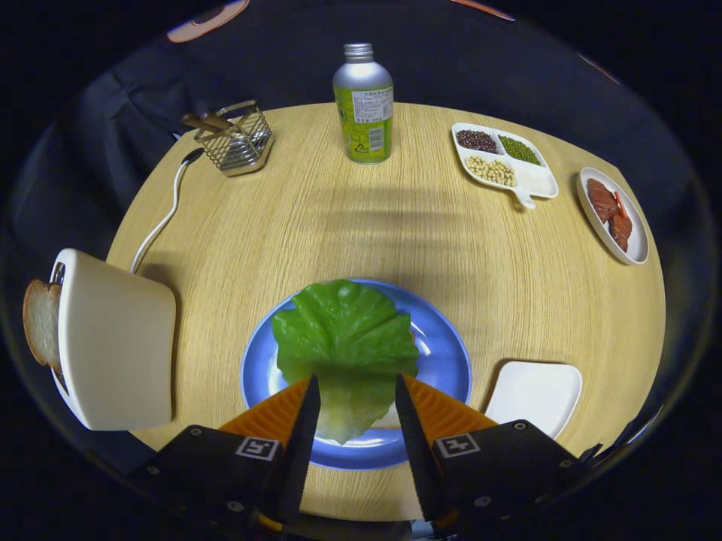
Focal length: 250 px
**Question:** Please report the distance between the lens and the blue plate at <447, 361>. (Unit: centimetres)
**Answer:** ~19.1 centimetres.

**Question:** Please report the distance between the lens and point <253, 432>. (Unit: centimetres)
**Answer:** ~7.3 centimetres.

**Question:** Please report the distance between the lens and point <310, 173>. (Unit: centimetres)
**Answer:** ~30.4 centimetres.

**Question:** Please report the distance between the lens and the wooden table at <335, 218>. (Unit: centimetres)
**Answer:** ~27.3 centimetres.

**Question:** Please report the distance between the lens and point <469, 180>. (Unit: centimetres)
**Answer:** ~28.1 centimetres.

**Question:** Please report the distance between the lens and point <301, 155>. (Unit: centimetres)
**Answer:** ~32.0 centimetres.

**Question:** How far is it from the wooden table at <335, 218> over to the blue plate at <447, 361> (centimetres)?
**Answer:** ~20.6 centimetres.

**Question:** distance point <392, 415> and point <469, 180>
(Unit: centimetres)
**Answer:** ~32.0 centimetres.

